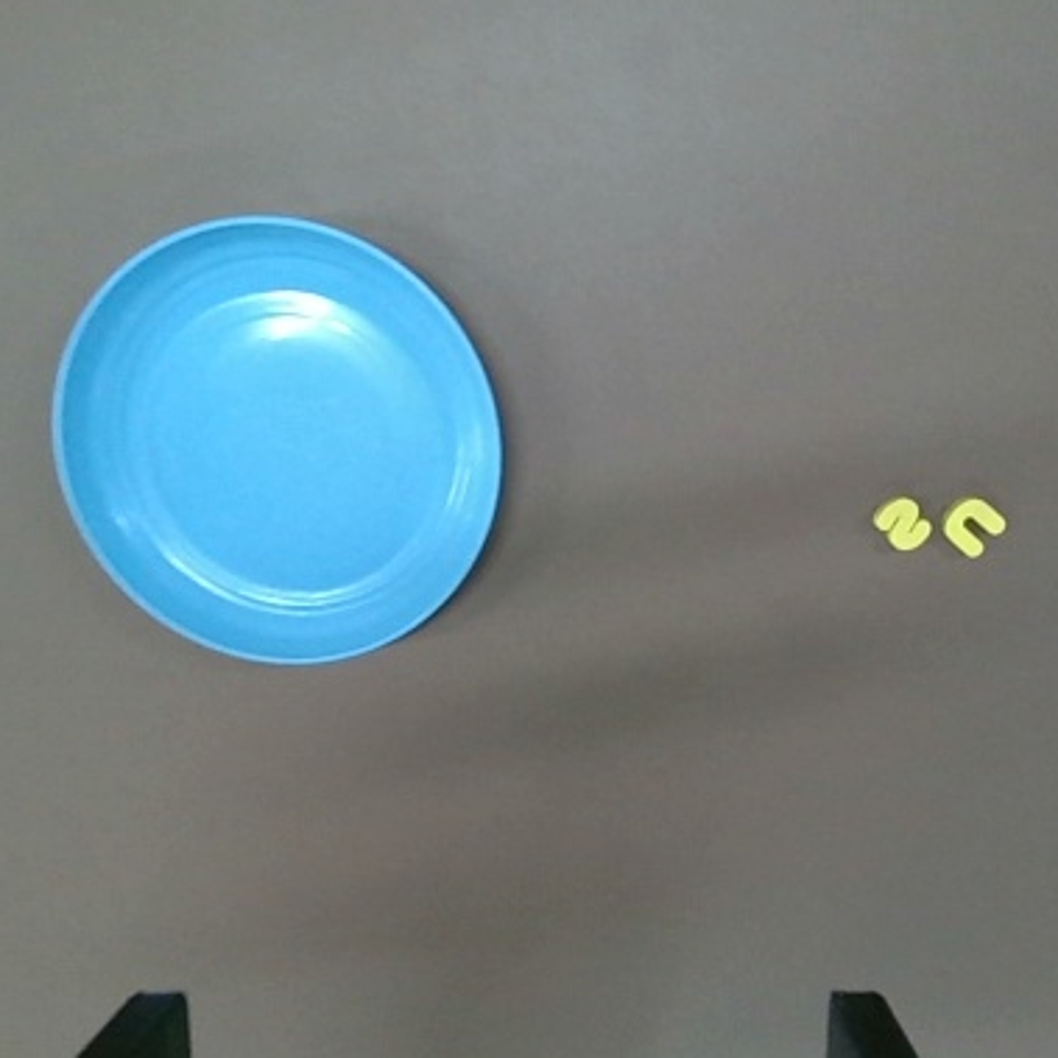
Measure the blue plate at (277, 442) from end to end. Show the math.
Physical size: about 19.7 cm
Edge pixels: (54, 441), (501, 441)
Size in the image = 501 - 54 = 447 px
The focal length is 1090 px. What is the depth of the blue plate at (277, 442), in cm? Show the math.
Distance = focal length * physical size / size in the image = 1090 * 19.7 / 447 = 48.0 cm
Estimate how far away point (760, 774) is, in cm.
54.2
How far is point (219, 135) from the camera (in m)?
0.46
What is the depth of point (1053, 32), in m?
0.45
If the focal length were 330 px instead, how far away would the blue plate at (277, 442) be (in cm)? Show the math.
Distance = focal length * physical size / size in the image = 330 * 19.7 / 447 = 14.5 cm
